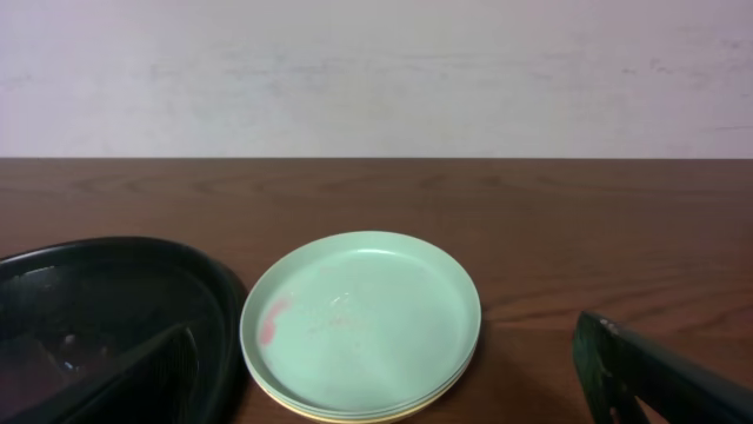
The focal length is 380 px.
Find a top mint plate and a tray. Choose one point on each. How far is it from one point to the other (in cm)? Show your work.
Top mint plate: pixel (360, 320), depth ≈ 32.0 cm
Tray: pixel (71, 307), depth ≈ 34.8 cm
Difference across the image ≈ 26.8 cm
Depth difference = 34.8 - 32.0 = 2.8 cm
Distance = sqrt(difference across the image^2 + depth difference^2) = sqrt(26.8^2 + 2.8^2) = 26.9 cm
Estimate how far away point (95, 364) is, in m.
0.29
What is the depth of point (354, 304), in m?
0.34
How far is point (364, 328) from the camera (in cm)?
31.4
